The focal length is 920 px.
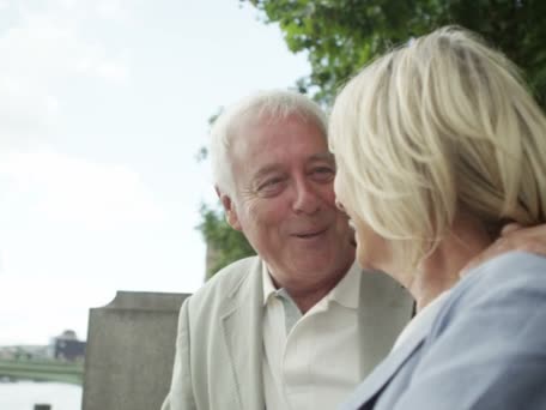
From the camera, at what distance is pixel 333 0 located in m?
6.28

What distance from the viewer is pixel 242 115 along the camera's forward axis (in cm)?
297

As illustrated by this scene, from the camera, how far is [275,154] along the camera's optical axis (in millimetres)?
2877

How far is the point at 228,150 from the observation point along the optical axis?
298 centimetres

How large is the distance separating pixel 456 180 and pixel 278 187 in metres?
1.36

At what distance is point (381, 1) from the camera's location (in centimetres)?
609

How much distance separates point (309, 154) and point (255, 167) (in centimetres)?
18

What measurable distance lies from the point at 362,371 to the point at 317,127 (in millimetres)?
785

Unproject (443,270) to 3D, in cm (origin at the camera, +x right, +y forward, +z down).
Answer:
(30, 164, 12)

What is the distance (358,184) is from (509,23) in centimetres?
505

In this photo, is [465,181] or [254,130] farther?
[254,130]

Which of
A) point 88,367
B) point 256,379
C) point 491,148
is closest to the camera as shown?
point 491,148

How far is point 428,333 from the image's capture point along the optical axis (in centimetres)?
135

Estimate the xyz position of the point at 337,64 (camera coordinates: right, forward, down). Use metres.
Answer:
(0.54, 7.72, -1.19)

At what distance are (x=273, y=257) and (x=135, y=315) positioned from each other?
46.7 inches

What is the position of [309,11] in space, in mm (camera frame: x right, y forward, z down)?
(252, 6339, -1337)

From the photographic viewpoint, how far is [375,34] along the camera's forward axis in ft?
20.8

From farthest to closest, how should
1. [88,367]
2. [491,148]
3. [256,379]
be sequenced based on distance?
[88,367], [256,379], [491,148]

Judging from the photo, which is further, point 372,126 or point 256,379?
point 256,379

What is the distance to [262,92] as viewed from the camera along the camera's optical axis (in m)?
3.02

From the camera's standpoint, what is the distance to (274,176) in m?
2.88

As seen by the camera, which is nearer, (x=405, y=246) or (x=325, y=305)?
(x=405, y=246)

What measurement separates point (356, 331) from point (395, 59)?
1231 millimetres
